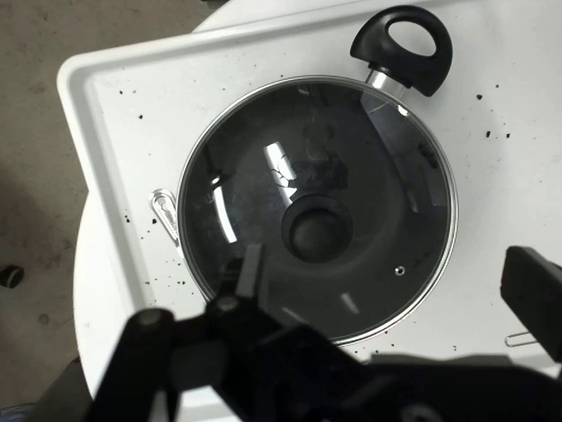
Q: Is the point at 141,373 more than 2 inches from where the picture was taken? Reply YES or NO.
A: YES
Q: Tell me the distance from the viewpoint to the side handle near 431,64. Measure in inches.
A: From where the picture was taken, the side handle near 431,64 is about 13.3 inches away.
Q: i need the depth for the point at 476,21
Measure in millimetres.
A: Seen from the camera, the point at 476,21 lies at a depth of 430 millimetres.
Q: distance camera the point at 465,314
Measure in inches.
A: The z-distance from the camera to the point at 465,314 is 20.3 inches.
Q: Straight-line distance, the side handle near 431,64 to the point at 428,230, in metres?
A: The Euclidean distance from the side handle near 431,64 to the point at 428,230 measures 0.147 metres.
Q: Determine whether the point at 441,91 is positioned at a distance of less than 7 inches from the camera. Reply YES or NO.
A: NO
